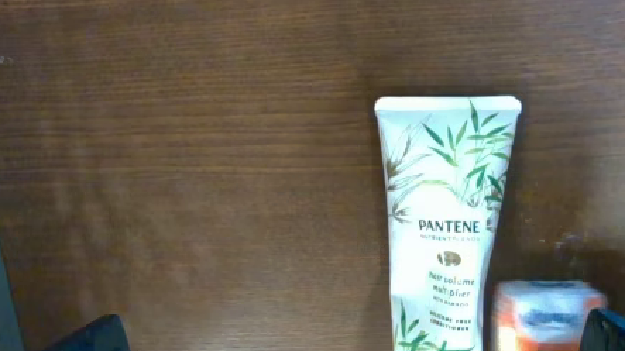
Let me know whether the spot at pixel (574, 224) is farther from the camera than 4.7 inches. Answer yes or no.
Yes
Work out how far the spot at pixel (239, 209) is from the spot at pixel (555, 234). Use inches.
7.4 inches
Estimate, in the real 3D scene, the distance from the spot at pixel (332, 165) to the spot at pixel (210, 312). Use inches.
4.9 inches
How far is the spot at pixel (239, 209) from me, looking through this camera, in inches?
11.1 inches
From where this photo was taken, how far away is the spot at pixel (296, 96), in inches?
10.4 inches
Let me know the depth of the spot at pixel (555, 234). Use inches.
9.9 inches
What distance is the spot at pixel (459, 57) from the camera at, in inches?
9.6 inches
